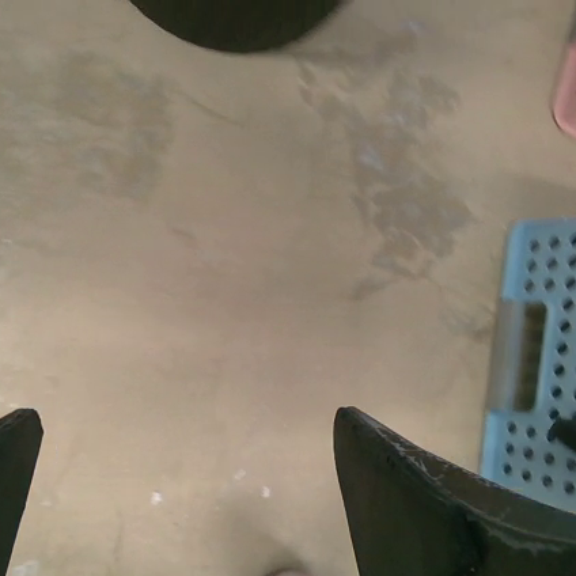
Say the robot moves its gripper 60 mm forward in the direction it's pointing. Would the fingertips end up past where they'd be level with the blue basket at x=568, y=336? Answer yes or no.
No
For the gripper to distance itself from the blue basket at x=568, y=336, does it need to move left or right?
Left
